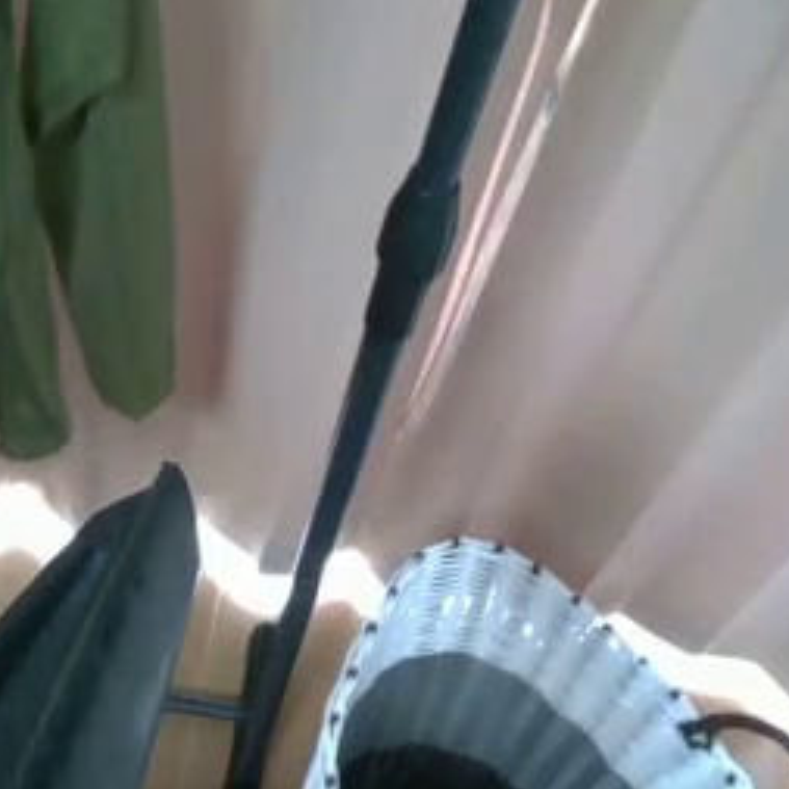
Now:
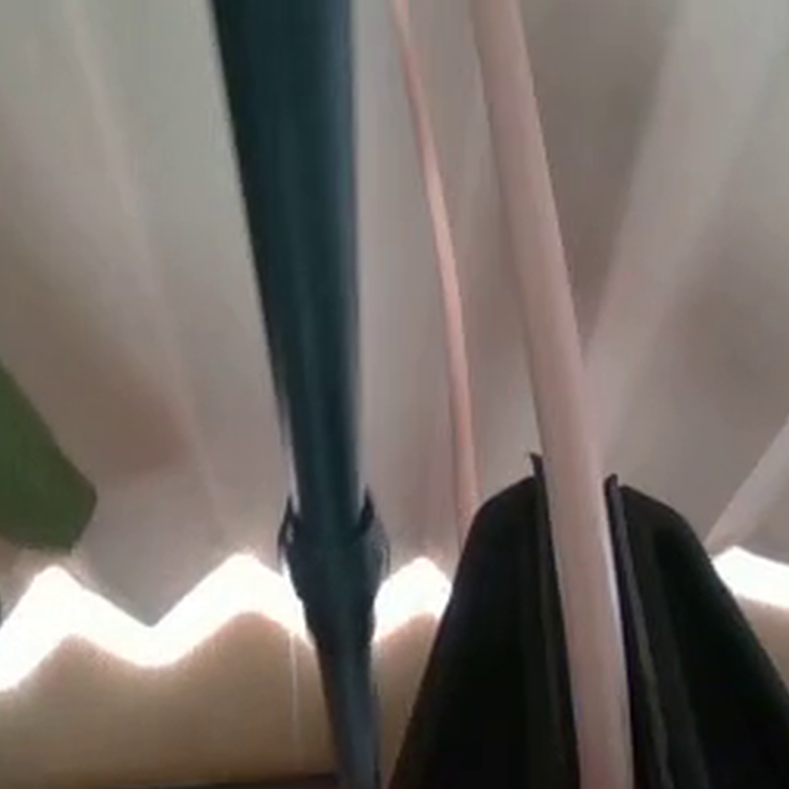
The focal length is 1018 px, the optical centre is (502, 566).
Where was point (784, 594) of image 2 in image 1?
[649, 671]
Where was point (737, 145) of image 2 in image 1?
[674, 187]
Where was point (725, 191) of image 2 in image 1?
[660, 226]
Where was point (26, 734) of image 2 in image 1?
out of view
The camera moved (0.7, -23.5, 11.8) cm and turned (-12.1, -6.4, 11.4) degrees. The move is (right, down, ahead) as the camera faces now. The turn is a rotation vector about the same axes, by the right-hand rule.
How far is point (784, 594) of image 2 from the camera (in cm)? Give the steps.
Same point in image 1: (649, 671)
Lens distortion: small
Without the rotation = (649, 671) rotated by (12.1, 6.4, -11.4) degrees = (765, 413)
Disparity in y = 413 - 594 = -181 px
Pixels from centre = 413 - 566 = -153 px
Depth = (focal length × move down - pixels from centre × move ahead) / disparity = (1018 × (-23.5) - (-153) × 11.8) / (-181) = (-23923 - (-1805.4)) / (-181) = -22117.6 / (-181) = 122.2 cm
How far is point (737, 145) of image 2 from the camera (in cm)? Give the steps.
Same point in image 1: (674, 187)
Lens distortion: small
Without the rotation = (674, 187) rotated by (12.1, 6.4, -11.4) degrees = (707, -139)
Disparity in y = -139 - 145 = -284 px
Pixels from centre = -139 - 566 = -705 px
Depth = (focal length × move down - pixels from centre × move ahead) / disparity = (1018 × (-23.5) - (-705) × 11.8) / (-284) = (-23923 - (-8319)) / (-284) = -15604 / (-284) = 54.9 cm
